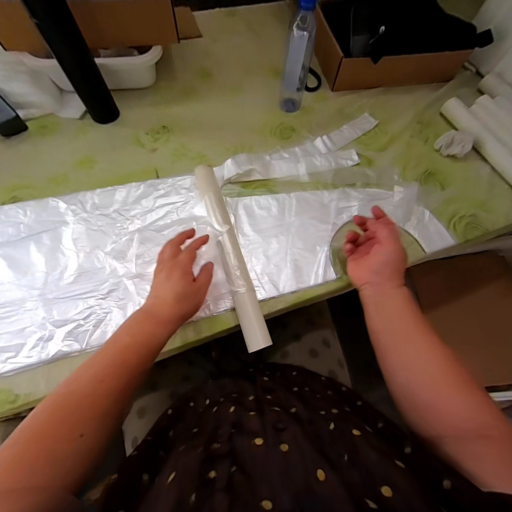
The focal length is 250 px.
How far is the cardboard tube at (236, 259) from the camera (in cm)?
44.2
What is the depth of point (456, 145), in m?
0.546
